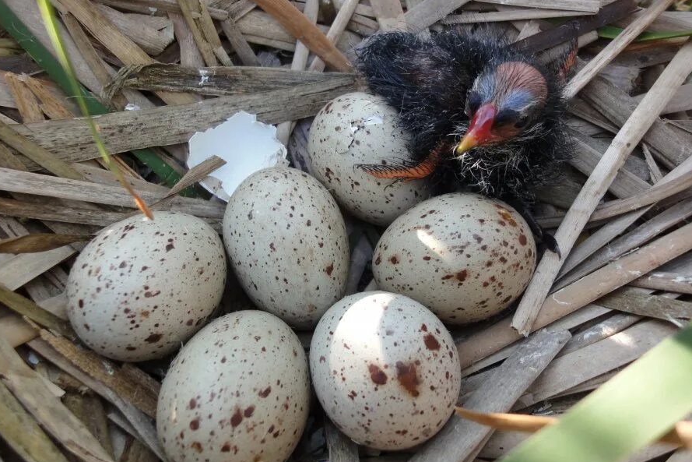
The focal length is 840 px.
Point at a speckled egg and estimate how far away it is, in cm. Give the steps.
Position in the image: (287, 245)
Edge pixels: (262, 170), (314, 326)
Span in the image = √((314 − 262)² + (326 − 170)²) = 164 px
Physical span ≈ 4.1 cm
Depth = focal length × physical span / span in the image = 840 × 4.1 / 164 = 21.0 cm
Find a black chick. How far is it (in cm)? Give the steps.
Position in the image: (472, 114)
Edge pixels: (364, 44), (559, 170)
Span in the image = √((559 − 364)² + (170 − 44)²) = 232 px
Physical span ≈ 6.2 cm
Depth = focal length × physical span / span in the image = 840 × 6.2 / 232 = 22.4 cm
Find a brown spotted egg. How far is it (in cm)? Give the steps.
Position in the image: (458, 257)
Edge pixels: (372, 257), (535, 255)
Span in the image = √((535 − 372)² + (257 − 255)²) = 163 px
Physical span ≈ 4.0 cm
Depth = focal length × physical span / span in the image = 840 × 4.0 / 163 = 20.6 cm
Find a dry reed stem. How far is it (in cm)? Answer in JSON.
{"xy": [605, 178], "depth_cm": 21.9}
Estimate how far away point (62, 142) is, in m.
0.221
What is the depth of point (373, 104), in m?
0.230
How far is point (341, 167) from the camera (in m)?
0.225
